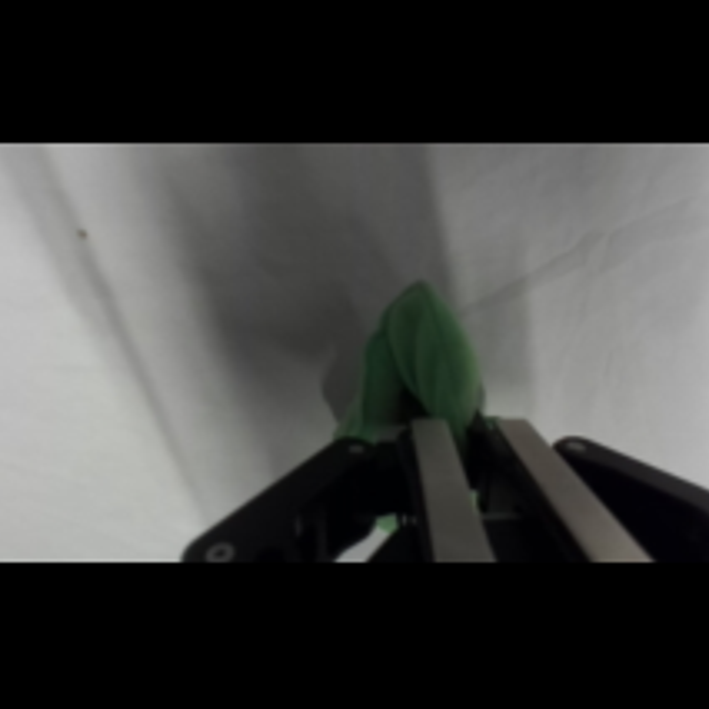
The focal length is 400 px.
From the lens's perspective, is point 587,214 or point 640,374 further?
point 640,374

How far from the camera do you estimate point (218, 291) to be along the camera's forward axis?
0.172 meters

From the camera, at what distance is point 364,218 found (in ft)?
0.549

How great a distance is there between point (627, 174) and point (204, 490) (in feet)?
0.787

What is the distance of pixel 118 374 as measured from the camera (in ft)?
0.592

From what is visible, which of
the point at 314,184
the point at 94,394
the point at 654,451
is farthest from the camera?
the point at 654,451

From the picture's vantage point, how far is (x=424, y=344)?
138mm

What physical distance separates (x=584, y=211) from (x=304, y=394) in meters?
0.147

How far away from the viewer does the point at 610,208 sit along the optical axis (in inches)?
6.79

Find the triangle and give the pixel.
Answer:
(421, 364)

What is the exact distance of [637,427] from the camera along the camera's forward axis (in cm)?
20.6

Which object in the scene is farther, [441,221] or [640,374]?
[640,374]

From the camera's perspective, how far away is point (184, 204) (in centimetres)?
16.1

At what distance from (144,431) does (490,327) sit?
168mm

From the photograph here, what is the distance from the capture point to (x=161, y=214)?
0.531 feet

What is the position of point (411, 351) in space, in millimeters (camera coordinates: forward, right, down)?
(140, 20, -1)

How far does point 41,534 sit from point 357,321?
0.191 metres

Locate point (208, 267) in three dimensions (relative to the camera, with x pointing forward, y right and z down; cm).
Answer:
(16.9, -6.1, -3.6)
